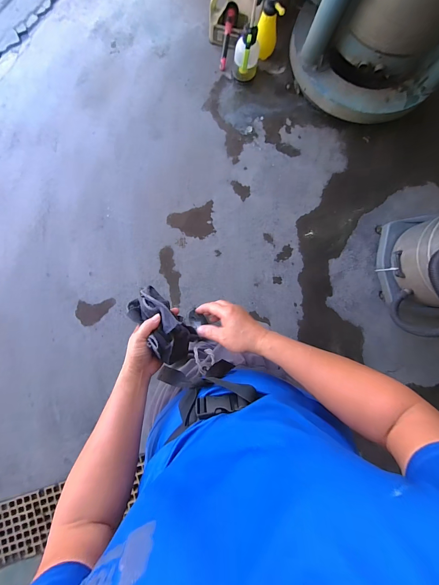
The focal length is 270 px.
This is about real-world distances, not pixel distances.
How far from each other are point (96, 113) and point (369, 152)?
5.207 ft

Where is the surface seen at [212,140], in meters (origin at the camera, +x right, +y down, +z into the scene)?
(-0.040, -0.875, 1.455)

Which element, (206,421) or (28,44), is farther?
(28,44)

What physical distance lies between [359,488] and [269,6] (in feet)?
6.177

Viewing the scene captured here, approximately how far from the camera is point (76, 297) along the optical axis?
55.41 inches

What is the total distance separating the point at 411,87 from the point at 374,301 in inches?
44.54

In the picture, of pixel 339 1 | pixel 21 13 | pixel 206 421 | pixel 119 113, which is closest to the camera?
pixel 206 421

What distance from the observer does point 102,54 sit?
1492mm

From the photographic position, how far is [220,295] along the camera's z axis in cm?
143.5

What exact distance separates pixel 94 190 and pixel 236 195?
79.6cm

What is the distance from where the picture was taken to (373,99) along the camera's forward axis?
137.3 centimetres

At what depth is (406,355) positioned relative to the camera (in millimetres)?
1480

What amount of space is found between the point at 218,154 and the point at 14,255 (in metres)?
1.251

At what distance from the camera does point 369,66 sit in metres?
1.252

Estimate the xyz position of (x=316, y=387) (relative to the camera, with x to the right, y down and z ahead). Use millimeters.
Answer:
(148, 142, 434)

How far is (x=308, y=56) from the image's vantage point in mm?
1279

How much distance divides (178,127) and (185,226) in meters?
0.560

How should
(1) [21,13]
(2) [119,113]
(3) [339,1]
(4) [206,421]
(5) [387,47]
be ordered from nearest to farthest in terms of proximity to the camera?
(4) [206,421] < (3) [339,1] < (5) [387,47] < (2) [119,113] < (1) [21,13]

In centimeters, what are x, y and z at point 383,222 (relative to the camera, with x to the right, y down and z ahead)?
(92.0, -40.5, 152.7)

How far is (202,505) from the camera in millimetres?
245

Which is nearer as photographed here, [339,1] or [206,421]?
[206,421]

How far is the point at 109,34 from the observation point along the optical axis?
152.2 centimetres
